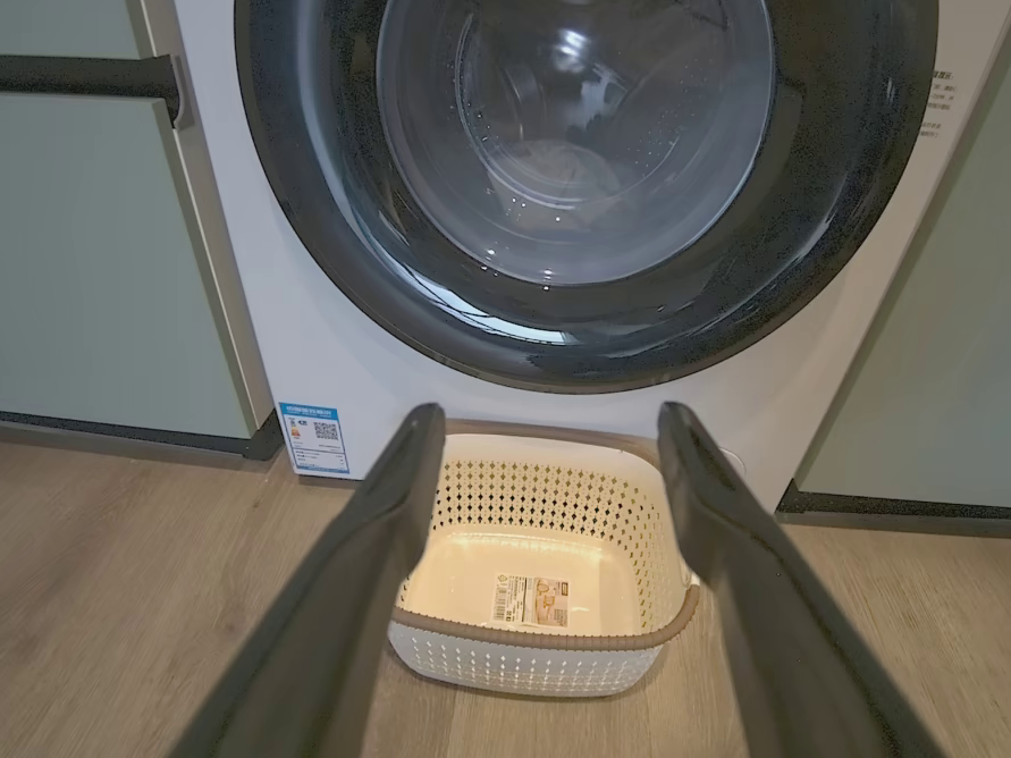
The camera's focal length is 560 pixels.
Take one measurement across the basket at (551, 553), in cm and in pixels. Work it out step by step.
True size ≈ 23.3 cm
Edge pixels: (532, 693), (568, 441)
Apparent size = √((568 - 532)² + (693 - 441)²) = 255 px
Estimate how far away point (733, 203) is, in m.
0.423
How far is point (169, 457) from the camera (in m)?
0.721
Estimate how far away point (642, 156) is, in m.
0.443
